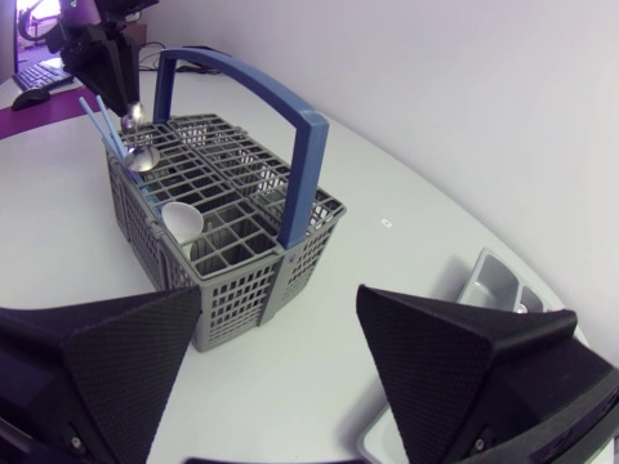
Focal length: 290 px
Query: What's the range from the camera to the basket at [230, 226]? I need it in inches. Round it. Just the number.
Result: 8
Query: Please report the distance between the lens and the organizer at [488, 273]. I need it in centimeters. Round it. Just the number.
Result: 41
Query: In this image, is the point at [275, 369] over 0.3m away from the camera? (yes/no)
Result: no
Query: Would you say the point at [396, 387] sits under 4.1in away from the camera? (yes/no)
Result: yes
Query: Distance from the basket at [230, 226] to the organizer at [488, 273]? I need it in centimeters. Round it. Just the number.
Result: 41
